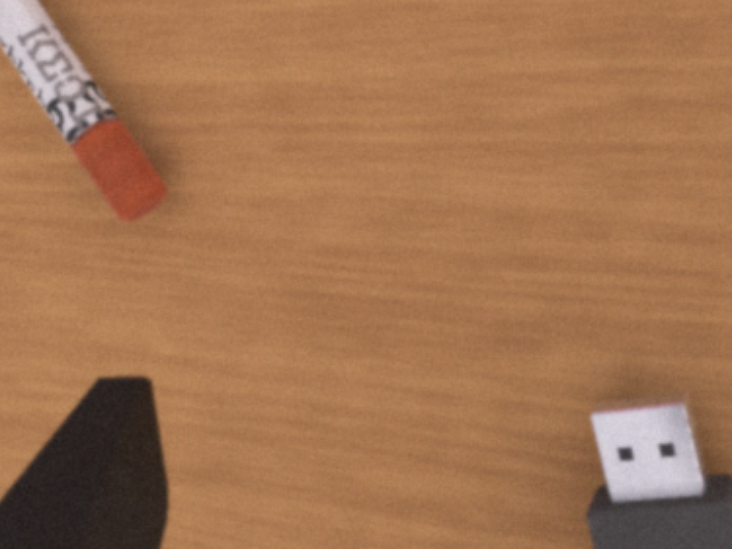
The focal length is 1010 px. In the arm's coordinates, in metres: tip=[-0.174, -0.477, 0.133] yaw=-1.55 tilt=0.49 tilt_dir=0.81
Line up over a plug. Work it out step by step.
Plug: at (666, 506)
Where the gripper would land: (602, 306)
Offset right in the picture ≈ 0.009 m
Offset up in the picture ≈ -0.022 m
Picture right, in the arm's axes = (cos(yaw), sin(yaw)) = (cos(-1.55), sin(-1.55)) = (0.021, -1.000)
Picture up, in the arm's axes = (-sin(yaw), cos(yaw)) = (1.000, 0.021)
Move = offset right × picture right + offset up × picture up = 0.009 × (0.021, -1.000) + (-0.022) × (1.000, 0.021) = (-0.022, -0.009) m
Target = tip + move = (-0.174, -0.477) + (-0.022, -0.009) = (-0.196, -0.486) m
Distance to move = √((-0.022)² + (-0.009)²) = 0.024 m
Already lined up (within 0.02 m)? 0.024 ≥ 0.02, so no
